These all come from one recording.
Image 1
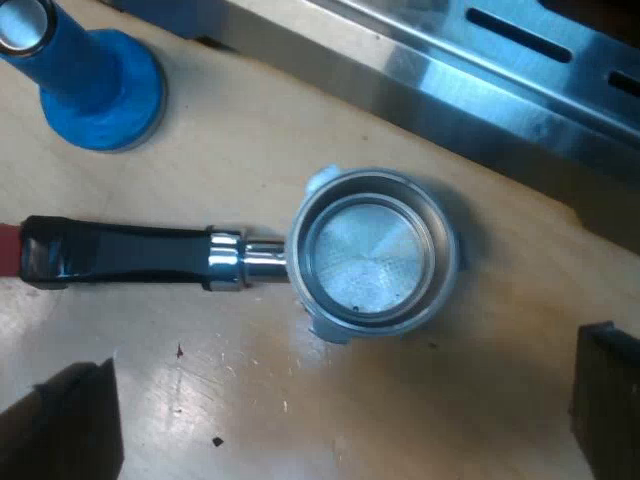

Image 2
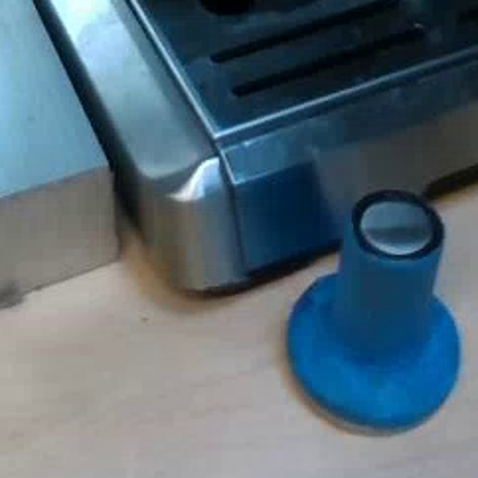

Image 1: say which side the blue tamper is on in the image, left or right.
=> left
